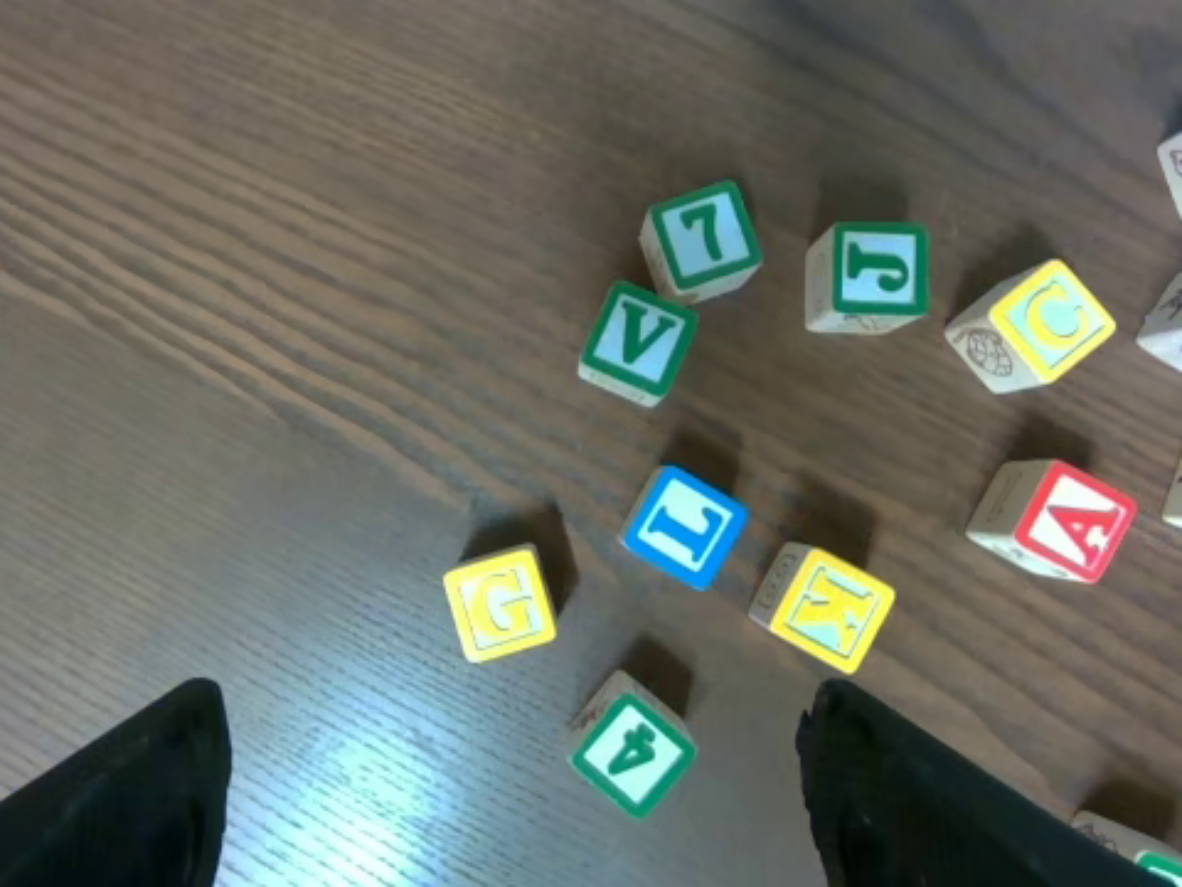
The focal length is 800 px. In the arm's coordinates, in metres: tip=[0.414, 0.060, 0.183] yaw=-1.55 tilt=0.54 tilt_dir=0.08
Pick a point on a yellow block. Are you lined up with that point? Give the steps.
Yellow block: at (498, 602)
Going straight down, the gripper lands at: (522, 593)
Gap right in the picture ~ -0.007 m
Gap up in the picture ~ -0.003 m
Picture right, in the arm's axes = (cos(yaw), sin(yaw)) = (cos(-1.55), sin(-1.55)) = (0.021, -1.000)
Picture up, in the arm's axes = (-sin(yaw), cos(yaw)) = (1.000, 0.021)
Move = gap right * picture right + gap up * picture up = -0.007 * (0.021, -1.000) + (-0.003) * (1.000, 0.021) = (-0.003, 0.007) m
New position = tip + move = (0.414, 0.060) + (-0.003, 0.007) = (0.411, 0.067) m
Length of the move = sqrt((-0.003)**2 + 0.007**2) = 0.008 m
Lined up (within 0.02 m)? 0.008 < 0.02, so yes
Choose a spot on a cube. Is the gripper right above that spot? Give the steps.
Cube: at (695, 235)
Going straight down, the gripper lands at: (522, 593)
Gap right in the picture ~ 0.055 m
Gap up in the picture ~ 0.115 m
Picture right, in the arm's axes = (cos(yaw), sin(yaw)) = (cos(-1.55), sin(-1.55)) = (0.021, -1.000)
Picture up, in the arm's axes = (-sin(yaw), cos(yaw)) = (1.000, 0.021)
Move = gap right * picture right + gap up * picture up = 0.055 * (0.021, -1.000) + 0.115 * (1.000, 0.021) = (0.116, -0.053) m
New position = tip + move = (0.414, 0.060) + (0.116, -0.053) = (0.530, 0.007) m
Length of the move = sqrt(0.116**2 + (-0.053)**2) = 0.128 m
Lined up (within 0.02 m)? 0.128 >= 0.02, so no
